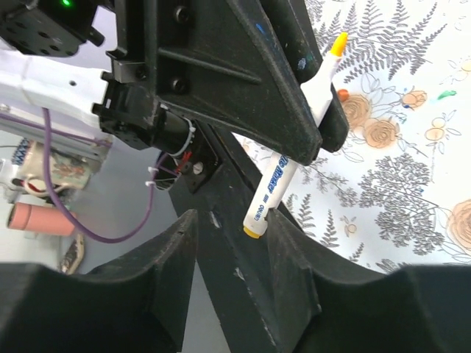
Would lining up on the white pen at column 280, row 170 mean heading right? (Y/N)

Y.

